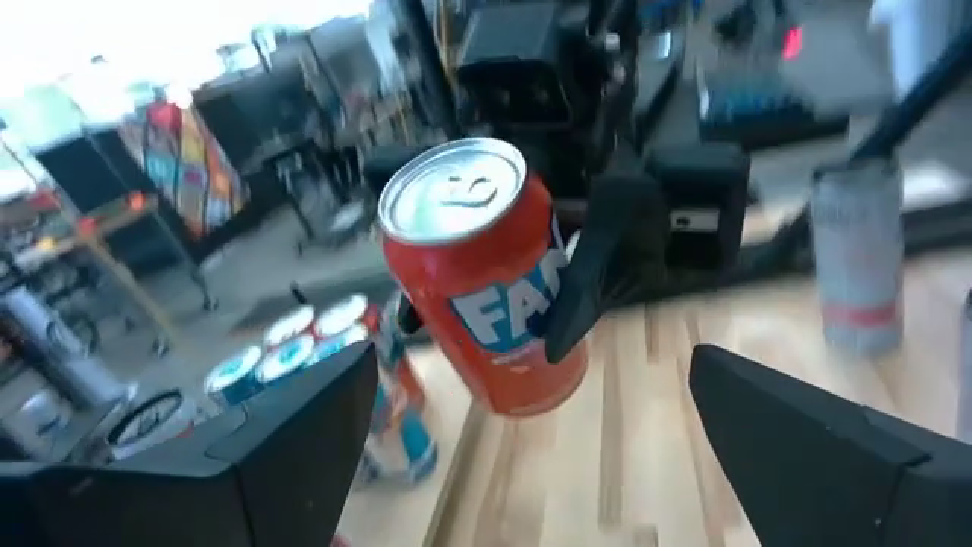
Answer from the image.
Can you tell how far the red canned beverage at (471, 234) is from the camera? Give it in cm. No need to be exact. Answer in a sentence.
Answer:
The red canned beverage at (471, 234) is at a depth of 15 cm.
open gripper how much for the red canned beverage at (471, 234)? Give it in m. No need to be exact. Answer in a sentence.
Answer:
Side to side, the width of the red canned beverage at (471, 234) is about 0.06 m.
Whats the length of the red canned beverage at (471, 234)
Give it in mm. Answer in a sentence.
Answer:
Physically, the red canned beverage at (471, 234) is about 122 mm in length.
